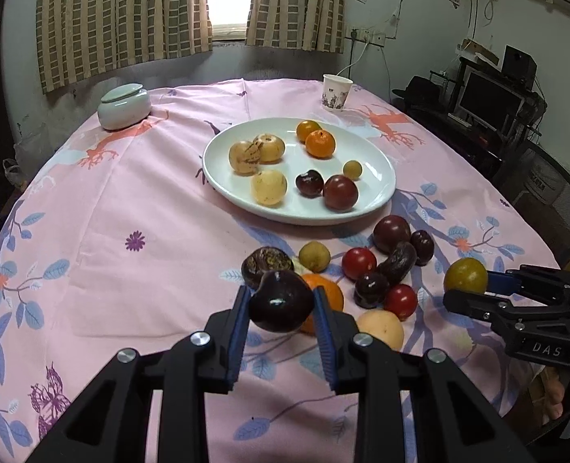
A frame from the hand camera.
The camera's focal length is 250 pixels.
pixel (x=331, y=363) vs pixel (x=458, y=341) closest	Pixel (x=331, y=363)
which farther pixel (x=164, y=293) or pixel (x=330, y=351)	Pixel (x=164, y=293)
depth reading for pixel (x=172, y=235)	24.6 cm
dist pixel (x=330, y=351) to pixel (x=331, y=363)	0.5 cm
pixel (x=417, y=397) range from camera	6.0 cm
